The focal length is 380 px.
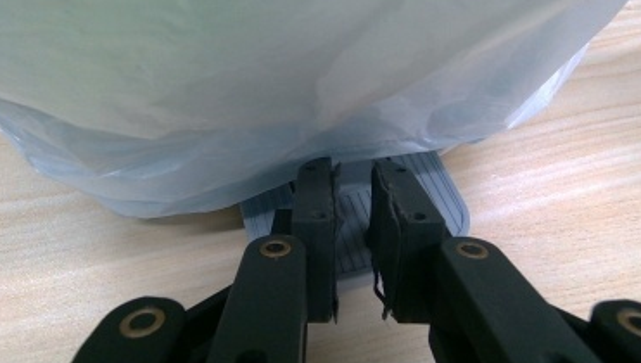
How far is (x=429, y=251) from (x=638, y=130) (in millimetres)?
160

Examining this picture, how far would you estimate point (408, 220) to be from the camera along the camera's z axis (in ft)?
0.249

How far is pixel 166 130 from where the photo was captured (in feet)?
0.256

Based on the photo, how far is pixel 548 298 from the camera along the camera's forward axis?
0.401ft

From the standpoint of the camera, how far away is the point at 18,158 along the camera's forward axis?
0.143m

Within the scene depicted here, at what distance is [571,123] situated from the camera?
0.171 m

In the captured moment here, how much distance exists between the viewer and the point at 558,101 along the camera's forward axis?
18.0cm

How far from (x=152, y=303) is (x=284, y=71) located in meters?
0.046

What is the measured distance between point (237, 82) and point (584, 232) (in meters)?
0.135

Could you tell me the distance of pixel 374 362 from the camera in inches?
4.25

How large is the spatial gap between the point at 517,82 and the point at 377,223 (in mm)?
48

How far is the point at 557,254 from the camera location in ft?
0.426

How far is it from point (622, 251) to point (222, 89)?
0.480ft

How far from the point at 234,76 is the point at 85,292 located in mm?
90

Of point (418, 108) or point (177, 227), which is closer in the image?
point (418, 108)

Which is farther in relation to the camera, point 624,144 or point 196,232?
point 624,144

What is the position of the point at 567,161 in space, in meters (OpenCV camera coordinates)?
(0.104, -0.008, 0.156)

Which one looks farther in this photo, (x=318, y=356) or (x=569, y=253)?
(x=569, y=253)

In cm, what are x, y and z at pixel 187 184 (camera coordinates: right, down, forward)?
(-3.3, 0.1, 9.3)

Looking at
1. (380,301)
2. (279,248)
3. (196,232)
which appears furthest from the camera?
(196,232)

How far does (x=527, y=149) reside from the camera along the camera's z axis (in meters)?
0.159

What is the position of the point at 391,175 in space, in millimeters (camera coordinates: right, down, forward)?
(18, -2, 95)

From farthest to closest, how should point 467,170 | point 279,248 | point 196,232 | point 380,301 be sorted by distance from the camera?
point 467,170 → point 196,232 → point 380,301 → point 279,248
